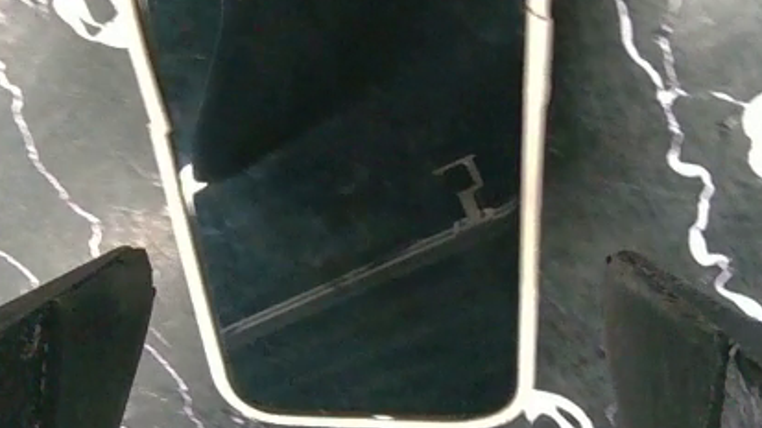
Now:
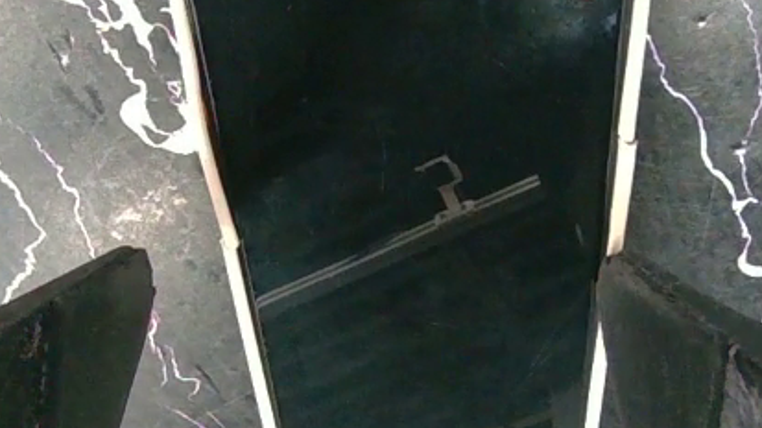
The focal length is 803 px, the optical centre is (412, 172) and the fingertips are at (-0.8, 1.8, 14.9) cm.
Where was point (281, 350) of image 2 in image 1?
[216, 248]
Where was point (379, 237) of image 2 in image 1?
[305, 125]
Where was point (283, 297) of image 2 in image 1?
[216, 195]
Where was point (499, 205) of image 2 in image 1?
[420, 89]
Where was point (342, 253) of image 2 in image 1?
[273, 147]
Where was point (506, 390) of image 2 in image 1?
[440, 293]
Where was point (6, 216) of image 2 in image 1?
out of view
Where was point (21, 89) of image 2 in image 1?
out of view
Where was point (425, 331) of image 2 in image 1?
[358, 229]
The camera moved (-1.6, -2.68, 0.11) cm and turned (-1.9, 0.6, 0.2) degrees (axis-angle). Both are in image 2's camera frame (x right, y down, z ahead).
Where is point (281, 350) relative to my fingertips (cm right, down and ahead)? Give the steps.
In image 1: (216, 248)
Lens distortion: small
With the camera's turn undone = (216, 248) rotated by (1.9, -0.6, -0.2) degrees = (208, 222)
Shift in y = 222 − 350 = -128 px
Pixels from centre = 222 − 172 = 50 px
Depth = (focal length × move down − pixels from centre × move ahead) ÷ shift = (803 × (-2.68) − 50 × 0.11) ÷ (-128) = (-2152.04 − 5.5) ÷ (-128) = -2157.54 ÷ (-128) = 16.9 cm
Right of the camera = (x − centre x) × depth ÷ focal length = (281 − 412) × 16.9 ÷ 803 = -2.8 cm
Down from the camera = (y − centre y) × depth ÷ focal length = (350 − 172) × 16.9 ÷ 803 = 3.7 cm
From the fingertips = (right, down, depth) − fingertips = (-2.8, 3.7, 16.9) − (-0.8, 1.8, 14.9) = (-2.0, 1.9, 2.0) cm
Is that point where the fingertips would close? no
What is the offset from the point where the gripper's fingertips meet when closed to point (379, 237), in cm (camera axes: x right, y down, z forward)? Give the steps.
In image 1: (305, 125)
Lens distortion: small
With the camera's turn undone = (305, 125) rotated by (1.9, -0.6, -0.2) degrees = (296, 99)
Shift in y = 99 − 237 = -138 px
Pixels from centre = 99 − 172 = -73 px
Depth = (focal length × move down − pixels from centre × move ahead) ÷ shift = (803 × (-2.68) − (-73) × 0.11) ÷ (-138) = (-2152.04 − (-8.03)) ÷ (-138) = -2144.01 ÷ (-138) = 15.5 cm
Right of the camera = (x − centre x) × depth ÷ focal length = (379 − 412) × 15.5 ÷ 803 = -0.6 cm
Down from the camera = (y − centre y) × depth ÷ focal length = (237 − 172) × 15.5 ÷ 803 = 1.3 cm
From the fingertips = (right, down, depth) − fingertips = (-0.6, 1.3, 15.5) − (-0.8, 1.8, 14.9) = (0.2, -0.5, 0.6) cm
Is that point where the fingertips would close? maybe
